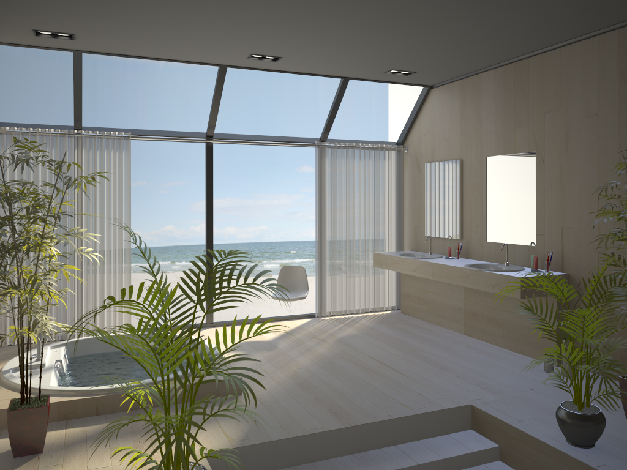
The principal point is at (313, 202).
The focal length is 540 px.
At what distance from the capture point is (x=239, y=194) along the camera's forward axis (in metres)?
16.4

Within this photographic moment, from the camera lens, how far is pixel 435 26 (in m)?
4.23

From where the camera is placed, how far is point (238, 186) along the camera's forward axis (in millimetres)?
16430

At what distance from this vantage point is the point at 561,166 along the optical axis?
15.3ft

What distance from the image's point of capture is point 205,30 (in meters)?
4.32

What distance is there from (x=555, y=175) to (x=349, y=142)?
2619mm

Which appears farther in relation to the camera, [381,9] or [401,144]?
[401,144]

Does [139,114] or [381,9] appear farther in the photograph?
[139,114]

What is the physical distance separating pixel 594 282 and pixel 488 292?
2.15 m

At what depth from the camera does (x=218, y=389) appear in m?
3.83

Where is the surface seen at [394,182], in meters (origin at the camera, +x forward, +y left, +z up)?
(6.83, -1.02, 0.26)

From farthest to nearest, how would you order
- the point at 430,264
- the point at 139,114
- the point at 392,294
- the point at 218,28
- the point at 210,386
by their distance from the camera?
the point at 139,114
the point at 392,294
the point at 430,264
the point at 218,28
the point at 210,386

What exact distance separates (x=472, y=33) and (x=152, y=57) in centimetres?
291

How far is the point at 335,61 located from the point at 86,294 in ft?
11.1

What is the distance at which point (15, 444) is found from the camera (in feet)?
9.61

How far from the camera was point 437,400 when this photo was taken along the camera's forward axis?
3.78 metres

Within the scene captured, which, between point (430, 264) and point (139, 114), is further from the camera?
point (139, 114)

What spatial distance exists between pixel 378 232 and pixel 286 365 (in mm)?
2574

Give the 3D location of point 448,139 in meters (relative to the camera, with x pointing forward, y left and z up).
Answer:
(6.10, -1.52, 0.71)

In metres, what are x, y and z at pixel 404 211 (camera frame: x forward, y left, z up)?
(6.93, -1.16, -0.11)

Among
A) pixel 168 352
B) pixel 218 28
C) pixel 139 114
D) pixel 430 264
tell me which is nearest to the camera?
pixel 168 352

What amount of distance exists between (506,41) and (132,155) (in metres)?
12.8

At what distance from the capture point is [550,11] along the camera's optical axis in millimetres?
3888
